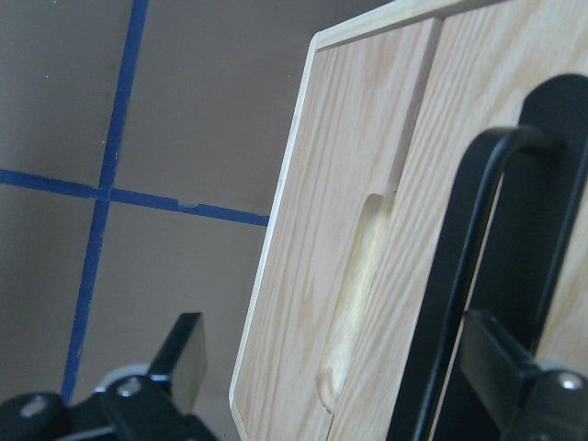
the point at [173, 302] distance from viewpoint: 36cm
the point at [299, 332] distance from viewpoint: 29cm
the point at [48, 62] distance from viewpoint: 29cm
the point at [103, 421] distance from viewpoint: 9cm
